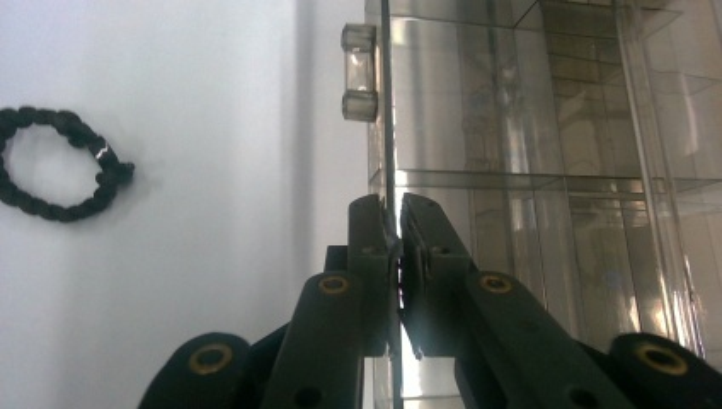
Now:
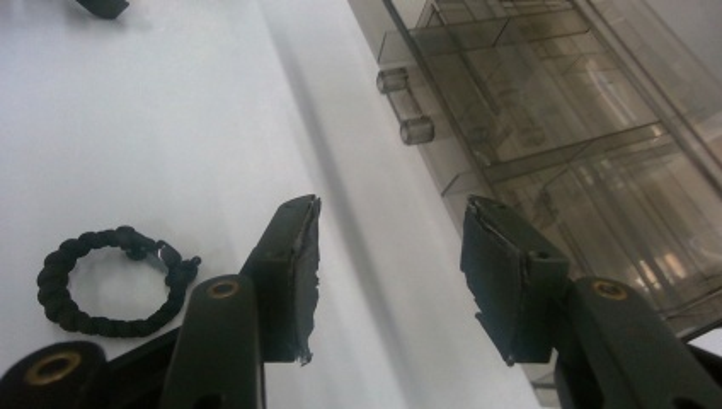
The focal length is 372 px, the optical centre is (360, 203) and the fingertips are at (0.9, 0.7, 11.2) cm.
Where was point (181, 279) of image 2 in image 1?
[111, 179]
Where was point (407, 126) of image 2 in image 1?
[348, 98]
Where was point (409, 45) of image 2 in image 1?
[383, 2]
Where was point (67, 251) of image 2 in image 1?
[5, 120]
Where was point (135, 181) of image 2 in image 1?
[100, 68]
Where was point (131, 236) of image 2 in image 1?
[70, 123]
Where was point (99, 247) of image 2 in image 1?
[42, 124]
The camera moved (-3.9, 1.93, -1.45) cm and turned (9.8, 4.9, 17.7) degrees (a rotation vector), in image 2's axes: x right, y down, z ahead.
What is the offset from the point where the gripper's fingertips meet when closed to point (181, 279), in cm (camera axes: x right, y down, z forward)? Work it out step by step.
Same point in image 1: (111, 179)
Lens distortion: small
With the camera's turn undone = (111, 179) rotated by (-9.8, -4.9, -17.7) degrees = (71, 332)
Parallax in x = 71 − 181 = -110 px
Pixels from centre = 71 − 360 = -289 px
Depth = (focal length × move right − pixels from centre × move ahead) / parallax = (372 × (-3.9) − (-289) × (-1.45)) / (-110) = (-1450.8 − 419.05) / (-110) = -1869.85 / (-110) = 17.0 cm
Right of the camera = (x − centre x) × depth / focal length = (181 − 360) × 17.0 / 372 = -8.2 cm
Down from the camera = (y − centre y) × depth / focal length = (279 − 203) × 17.0 / 372 = 3.5 cm
From the fingertips = (right, down, depth) − fingertips = (-8.2, 3.5, 17.0) − (0.9, 0.7, 11.2) = (-9.1, 2.8, 5.8) cm
Is that point where the fingertips would close? no
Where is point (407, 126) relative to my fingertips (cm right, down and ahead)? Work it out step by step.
Same point in image 1: (348, 98)
Lens distortion: small
With the camera's turn undone = (348, 98) rotated by (-9.8, -4.9, -17.7) degrees = (296, 176)
Parallax in x = 296 − 407 = -111 px
Pixels from centre = 296 − 360 = -64 px
Depth = (focal length × move right − pixels from centre × move ahead) / parallax = (372 × (-3.9) − (-64) × (-1.45)) / (-111) = (-1450.8 − 92.8) / (-111) = -1543.6 / (-111) = 13.9 cm
Right of the camera = (x − centre x) × depth / focal length = (407 − 360) × 13.9 / 372 = 1.8 cm
Down from the camera = (y − centre y) × depth / focal length = (126 − 203) × 13.9 / 372 = -2.9 cm
From the fingertips = (right, down, depth) − fingertips = (1.8, -2.9, 13.9) − (0.9, 0.7, 11.2) = (0.9, -3.6, 2.7) cm
Is that point where the fingertips would close? no
